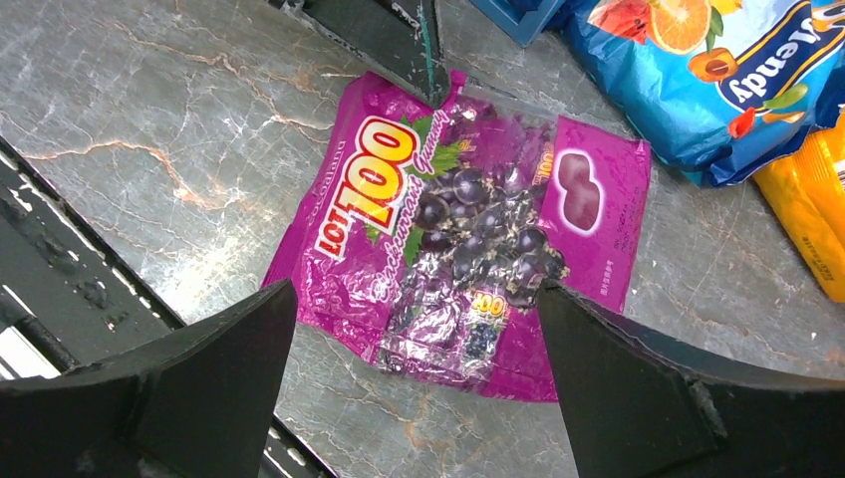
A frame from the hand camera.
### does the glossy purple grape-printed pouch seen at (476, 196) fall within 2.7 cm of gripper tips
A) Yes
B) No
B) No

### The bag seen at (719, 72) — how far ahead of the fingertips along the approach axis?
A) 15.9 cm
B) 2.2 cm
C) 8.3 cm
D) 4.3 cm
A) 15.9 cm

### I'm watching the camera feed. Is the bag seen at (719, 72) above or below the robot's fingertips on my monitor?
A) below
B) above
B) above

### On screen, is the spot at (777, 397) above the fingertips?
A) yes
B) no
B) no

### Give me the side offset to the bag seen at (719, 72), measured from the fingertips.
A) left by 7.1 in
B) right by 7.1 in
B) right by 7.1 in

